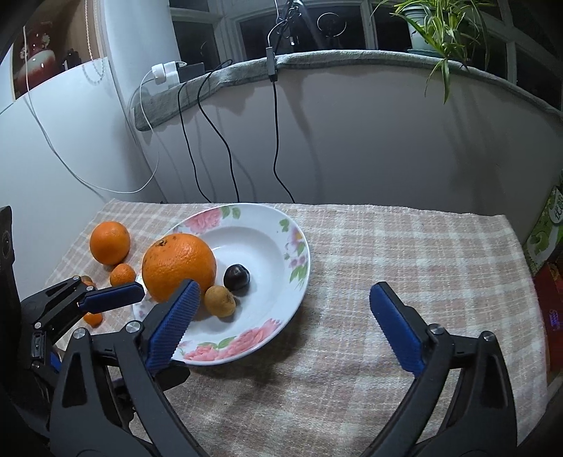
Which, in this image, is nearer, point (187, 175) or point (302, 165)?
point (302, 165)

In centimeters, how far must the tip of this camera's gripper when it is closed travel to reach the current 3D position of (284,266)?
5.7

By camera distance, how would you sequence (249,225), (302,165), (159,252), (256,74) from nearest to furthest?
1. (159,252)
2. (249,225)
3. (256,74)
4. (302,165)

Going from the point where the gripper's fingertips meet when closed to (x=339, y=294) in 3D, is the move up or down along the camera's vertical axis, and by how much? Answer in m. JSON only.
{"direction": "down", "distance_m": 0.027}

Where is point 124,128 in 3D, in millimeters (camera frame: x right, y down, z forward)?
(-452, -266, 451)

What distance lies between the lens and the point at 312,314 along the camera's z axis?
168 mm

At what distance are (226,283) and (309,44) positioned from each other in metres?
1.183

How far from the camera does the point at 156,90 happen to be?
510 mm

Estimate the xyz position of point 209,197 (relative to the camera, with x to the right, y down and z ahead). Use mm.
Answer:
(-206, -68, 581)

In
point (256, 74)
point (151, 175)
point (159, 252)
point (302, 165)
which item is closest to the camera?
point (159, 252)

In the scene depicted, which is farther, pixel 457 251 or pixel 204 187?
pixel 204 187

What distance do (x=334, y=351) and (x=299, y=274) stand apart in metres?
0.068

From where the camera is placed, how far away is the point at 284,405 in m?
0.113

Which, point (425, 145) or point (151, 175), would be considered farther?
point (151, 175)

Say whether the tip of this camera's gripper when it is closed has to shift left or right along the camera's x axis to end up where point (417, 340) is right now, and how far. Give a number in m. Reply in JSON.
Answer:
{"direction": "right", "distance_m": 0.049}

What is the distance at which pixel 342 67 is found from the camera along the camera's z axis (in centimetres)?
28.5

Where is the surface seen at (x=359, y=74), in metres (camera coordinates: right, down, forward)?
(0.128, -0.247, 0.285)

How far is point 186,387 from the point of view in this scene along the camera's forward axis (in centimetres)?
12.5

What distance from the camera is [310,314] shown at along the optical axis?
0.168 m

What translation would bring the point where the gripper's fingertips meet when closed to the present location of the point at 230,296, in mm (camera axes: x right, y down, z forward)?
(-46, 26, 43)

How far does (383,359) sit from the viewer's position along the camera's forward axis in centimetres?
12.5

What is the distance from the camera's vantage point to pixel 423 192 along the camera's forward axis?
0.392m

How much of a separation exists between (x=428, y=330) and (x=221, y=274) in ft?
0.618

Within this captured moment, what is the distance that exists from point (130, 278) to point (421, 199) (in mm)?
536

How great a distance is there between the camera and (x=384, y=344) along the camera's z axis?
134 millimetres

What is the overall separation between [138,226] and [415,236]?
406 mm

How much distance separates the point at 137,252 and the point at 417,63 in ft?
1.751
